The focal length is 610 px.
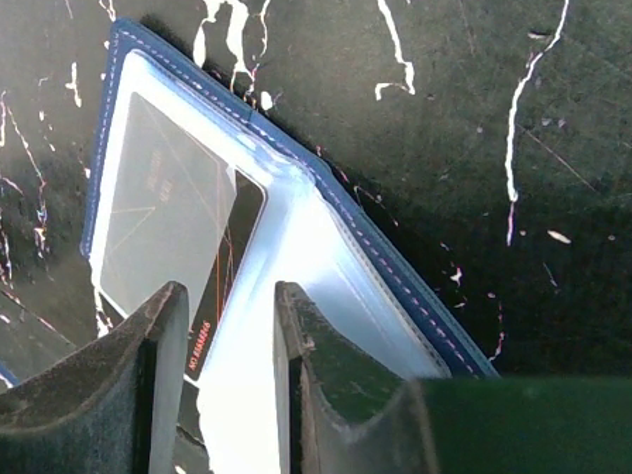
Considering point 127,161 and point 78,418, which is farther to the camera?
point 127,161

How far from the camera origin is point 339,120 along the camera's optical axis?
15.1 cm

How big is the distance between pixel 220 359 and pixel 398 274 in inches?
2.80

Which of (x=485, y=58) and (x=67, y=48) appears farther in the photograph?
(x=67, y=48)

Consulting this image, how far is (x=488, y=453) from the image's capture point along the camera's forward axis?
3.3 centimetres

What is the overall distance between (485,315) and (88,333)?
0.193 meters

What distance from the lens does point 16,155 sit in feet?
0.848

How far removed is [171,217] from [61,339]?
0.505 ft

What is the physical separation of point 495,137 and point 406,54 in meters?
0.026

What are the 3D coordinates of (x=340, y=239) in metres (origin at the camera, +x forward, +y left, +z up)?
(0.151, -0.006, 0.000)

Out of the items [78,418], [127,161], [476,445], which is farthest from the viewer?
[127,161]

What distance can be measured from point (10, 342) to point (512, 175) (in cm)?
31.3

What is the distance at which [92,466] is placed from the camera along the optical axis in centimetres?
6.2

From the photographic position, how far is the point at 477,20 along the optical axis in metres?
0.123

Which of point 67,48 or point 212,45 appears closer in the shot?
point 212,45

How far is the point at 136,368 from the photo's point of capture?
0.296 ft

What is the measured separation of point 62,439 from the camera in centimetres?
5.2

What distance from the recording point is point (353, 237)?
153 millimetres

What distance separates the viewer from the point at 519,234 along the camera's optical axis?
5.27 inches

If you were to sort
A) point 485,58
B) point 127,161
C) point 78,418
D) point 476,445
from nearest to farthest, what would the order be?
point 476,445 < point 78,418 < point 485,58 < point 127,161

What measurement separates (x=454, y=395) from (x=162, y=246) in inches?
6.44

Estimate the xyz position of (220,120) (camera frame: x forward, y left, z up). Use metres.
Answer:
(0.162, 0.026, 0.031)

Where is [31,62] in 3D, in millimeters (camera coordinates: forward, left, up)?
(226, 110, 68)
